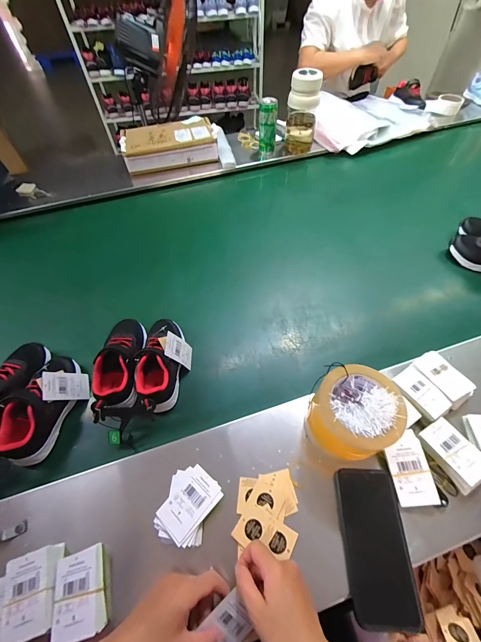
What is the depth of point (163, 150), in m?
0.845
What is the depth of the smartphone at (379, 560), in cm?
34.9
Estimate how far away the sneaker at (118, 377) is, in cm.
49.8
